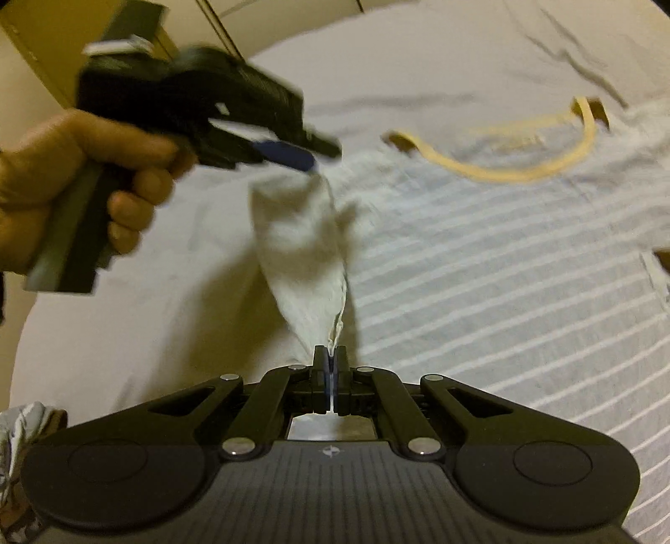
The point at (589, 218) vs the point at (105, 288), which is nearer the lens?
Answer:
The point at (589, 218).
camera to the point at (456, 150) distance pls
Answer in centimetres.
Answer:
25.2 cm.
I'd like the distance from the camera to the point at (245, 279). Answer in centimetres.
Answer:
27.0 cm.
